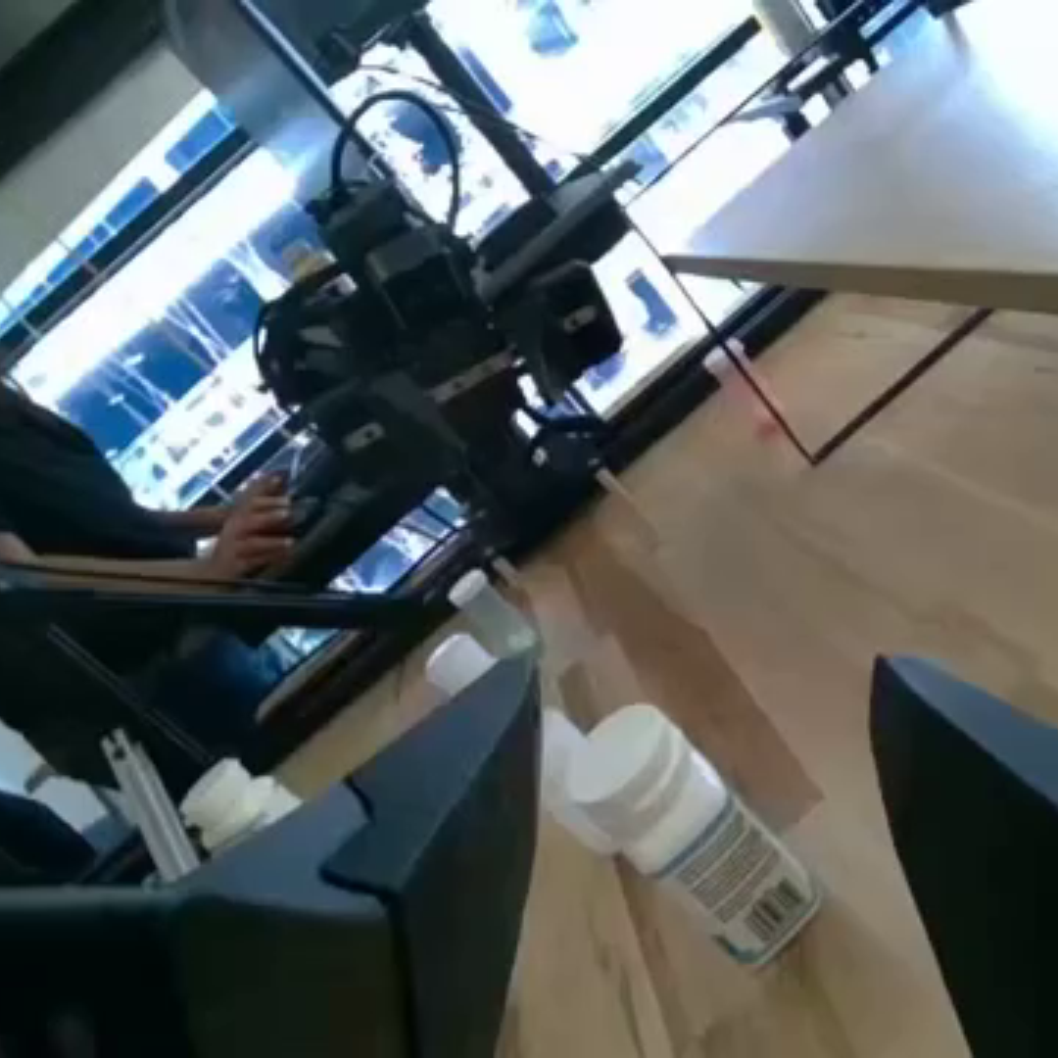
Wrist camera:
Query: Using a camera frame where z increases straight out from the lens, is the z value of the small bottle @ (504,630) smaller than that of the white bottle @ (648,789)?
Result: no
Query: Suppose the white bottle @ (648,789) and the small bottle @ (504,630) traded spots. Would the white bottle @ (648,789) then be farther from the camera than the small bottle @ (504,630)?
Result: yes
